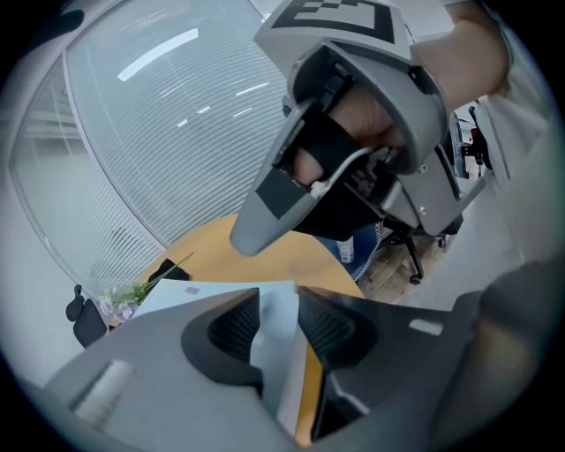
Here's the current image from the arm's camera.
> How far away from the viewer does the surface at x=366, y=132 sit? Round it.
7 centimetres
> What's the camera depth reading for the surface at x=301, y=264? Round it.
20 centimetres
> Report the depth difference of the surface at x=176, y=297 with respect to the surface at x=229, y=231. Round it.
-23 centimetres
